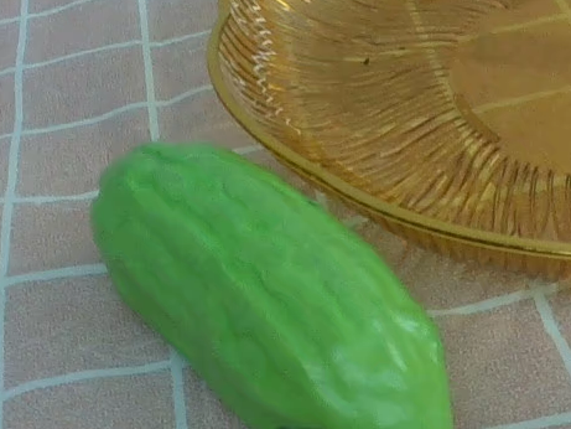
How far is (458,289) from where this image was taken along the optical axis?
0.286 m

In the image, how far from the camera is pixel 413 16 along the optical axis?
0.370 meters

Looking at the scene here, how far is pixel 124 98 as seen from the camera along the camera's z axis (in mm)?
369

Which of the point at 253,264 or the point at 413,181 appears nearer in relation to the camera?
the point at 253,264

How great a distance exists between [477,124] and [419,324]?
11.4cm

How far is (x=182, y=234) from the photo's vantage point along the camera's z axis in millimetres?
253

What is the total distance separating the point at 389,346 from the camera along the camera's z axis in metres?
0.224

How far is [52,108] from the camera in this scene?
1.217ft

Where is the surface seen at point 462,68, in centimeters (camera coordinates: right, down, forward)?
(5.5, -4.5, 35.1)

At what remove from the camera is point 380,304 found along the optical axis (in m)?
0.230

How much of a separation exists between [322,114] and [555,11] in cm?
8.8

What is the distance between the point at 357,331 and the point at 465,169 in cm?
10.6

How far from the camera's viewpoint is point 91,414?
27.2 centimetres

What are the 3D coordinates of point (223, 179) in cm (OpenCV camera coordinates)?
(-1.5, -0.8, 26.4)

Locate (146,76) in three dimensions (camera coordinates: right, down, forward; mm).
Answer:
(-47, -47, 377)

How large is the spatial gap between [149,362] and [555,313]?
0.101 m

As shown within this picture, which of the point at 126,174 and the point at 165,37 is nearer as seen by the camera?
the point at 126,174

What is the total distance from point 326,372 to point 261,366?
0.67 inches

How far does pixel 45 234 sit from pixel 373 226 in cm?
9.6

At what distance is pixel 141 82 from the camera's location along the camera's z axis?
37.5cm
